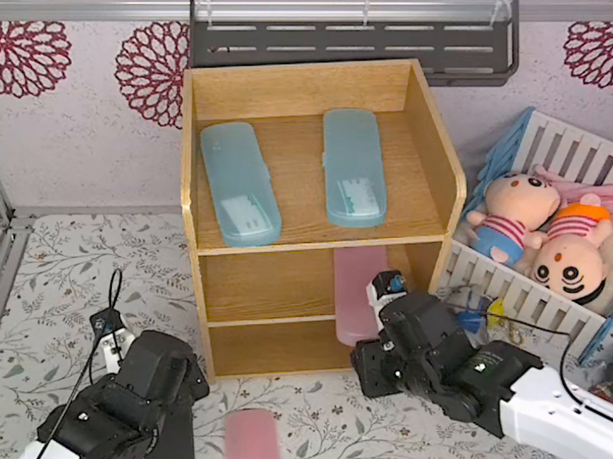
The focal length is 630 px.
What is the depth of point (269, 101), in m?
0.890
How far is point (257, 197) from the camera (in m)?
0.780
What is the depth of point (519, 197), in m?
1.049
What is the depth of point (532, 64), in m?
1.058
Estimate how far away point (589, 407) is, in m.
0.529
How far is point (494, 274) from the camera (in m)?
1.033
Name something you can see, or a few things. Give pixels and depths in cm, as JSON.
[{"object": "orange plush doll black hair", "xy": [570, 262], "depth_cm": 97.3}, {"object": "pink plush pig doll", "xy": [516, 205], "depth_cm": 105.0}, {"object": "white and blue crib basket", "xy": [563, 225], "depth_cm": 103.7}]
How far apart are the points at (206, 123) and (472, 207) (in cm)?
51.8
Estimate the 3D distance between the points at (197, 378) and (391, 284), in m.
0.260
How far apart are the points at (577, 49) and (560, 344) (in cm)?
48.7
